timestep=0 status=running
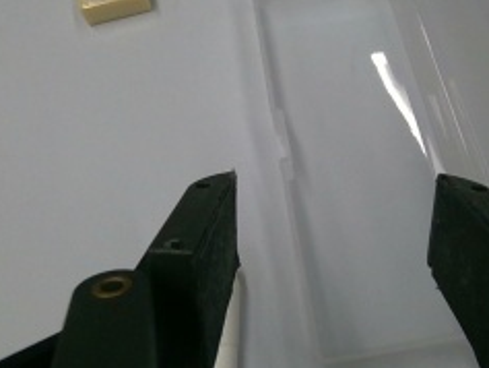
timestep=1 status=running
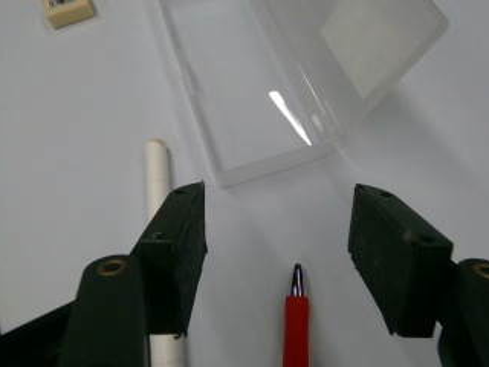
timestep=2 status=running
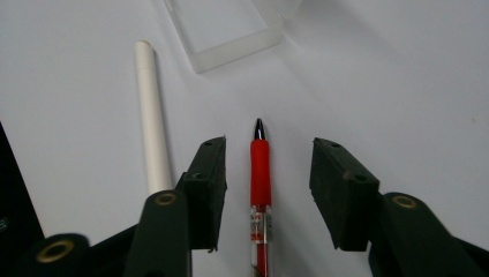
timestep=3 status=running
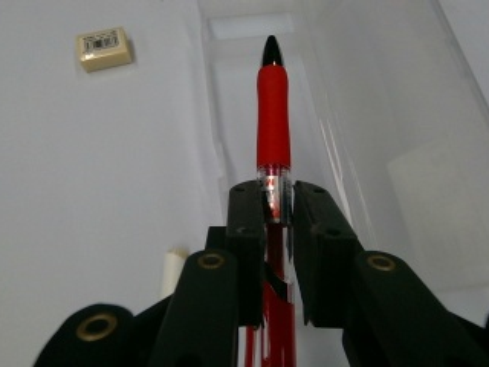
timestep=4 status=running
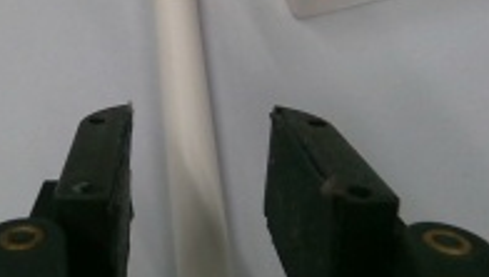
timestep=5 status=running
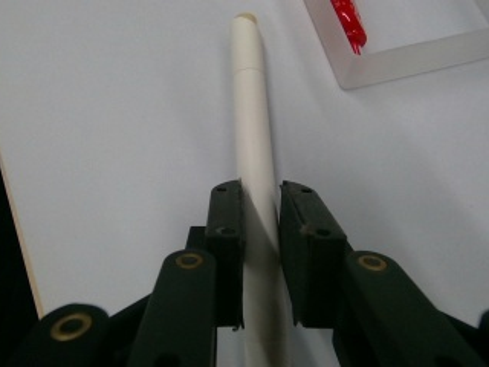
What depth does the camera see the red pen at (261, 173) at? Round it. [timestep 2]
15 cm
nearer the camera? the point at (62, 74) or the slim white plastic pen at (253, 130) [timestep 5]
the slim white plastic pen at (253, 130)
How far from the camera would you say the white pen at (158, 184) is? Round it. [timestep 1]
19 cm
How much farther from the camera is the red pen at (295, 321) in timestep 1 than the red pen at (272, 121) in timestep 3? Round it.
6 cm
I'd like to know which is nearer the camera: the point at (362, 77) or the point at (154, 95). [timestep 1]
the point at (362, 77)
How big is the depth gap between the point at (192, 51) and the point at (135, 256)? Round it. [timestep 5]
3 cm
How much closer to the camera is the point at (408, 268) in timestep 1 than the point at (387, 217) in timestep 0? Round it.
10 cm
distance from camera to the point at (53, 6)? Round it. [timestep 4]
16 cm
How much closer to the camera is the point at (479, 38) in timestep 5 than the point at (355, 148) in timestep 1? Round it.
8 cm
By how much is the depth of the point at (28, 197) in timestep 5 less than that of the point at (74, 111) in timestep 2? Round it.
6 cm
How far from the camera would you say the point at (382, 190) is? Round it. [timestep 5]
12 cm
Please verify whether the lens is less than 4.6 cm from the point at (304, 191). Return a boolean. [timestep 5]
false
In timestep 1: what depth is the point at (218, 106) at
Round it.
22 cm
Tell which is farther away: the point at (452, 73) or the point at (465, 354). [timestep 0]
the point at (452, 73)
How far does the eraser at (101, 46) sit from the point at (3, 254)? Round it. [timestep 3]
14 cm
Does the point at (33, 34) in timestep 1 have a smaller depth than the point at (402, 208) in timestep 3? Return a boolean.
false
